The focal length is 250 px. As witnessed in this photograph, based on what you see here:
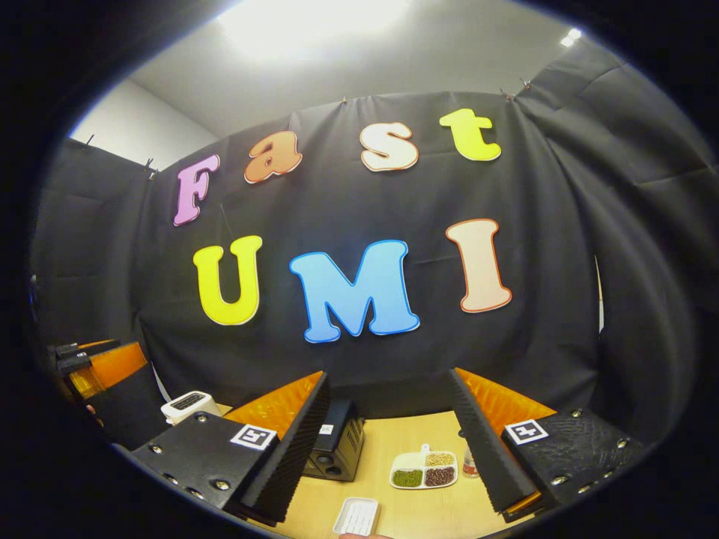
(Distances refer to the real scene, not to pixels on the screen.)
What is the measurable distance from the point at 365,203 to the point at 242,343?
0.67 metres

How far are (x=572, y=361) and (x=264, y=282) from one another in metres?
1.06

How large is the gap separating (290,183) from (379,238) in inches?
14.77

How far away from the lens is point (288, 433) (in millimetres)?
72

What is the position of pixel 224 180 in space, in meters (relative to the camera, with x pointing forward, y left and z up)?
(0.784, 0.549, 0.403)

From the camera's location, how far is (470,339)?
0.62m

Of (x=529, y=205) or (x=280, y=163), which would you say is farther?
(x=280, y=163)

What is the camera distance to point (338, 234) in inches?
27.73

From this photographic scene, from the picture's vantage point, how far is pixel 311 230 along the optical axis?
2.352ft

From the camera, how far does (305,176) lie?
0.73 meters

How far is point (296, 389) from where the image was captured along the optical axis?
11.9 centimetres

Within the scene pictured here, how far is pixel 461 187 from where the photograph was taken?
657 mm

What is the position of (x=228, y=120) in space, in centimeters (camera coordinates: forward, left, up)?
(145.5, 118.2, 145.6)

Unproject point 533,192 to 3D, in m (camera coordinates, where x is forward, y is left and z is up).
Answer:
(0.591, -0.560, 0.296)

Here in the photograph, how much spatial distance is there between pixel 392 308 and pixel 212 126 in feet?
7.44

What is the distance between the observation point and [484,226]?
2.086 ft

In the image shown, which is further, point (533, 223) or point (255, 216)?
point (255, 216)

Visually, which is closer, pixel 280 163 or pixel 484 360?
pixel 484 360

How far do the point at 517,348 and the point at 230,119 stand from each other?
2.55 m

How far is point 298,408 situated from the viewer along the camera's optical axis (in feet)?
0.32

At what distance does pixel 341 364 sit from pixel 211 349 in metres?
0.51
